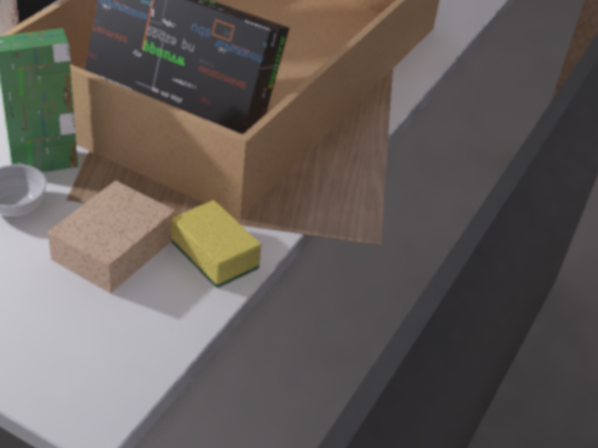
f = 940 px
distance camera to the bowl at pixel x=12, y=190 = 46.6 inches
closer to viewer the point at x=100, y=237 vs the point at x=455, y=371 = the point at x=100, y=237
the box at pixel x=37, y=99 observed depth = 45.4 inches
distance from camera to the sponge at pixel x=215, y=243 = 43.1 inches
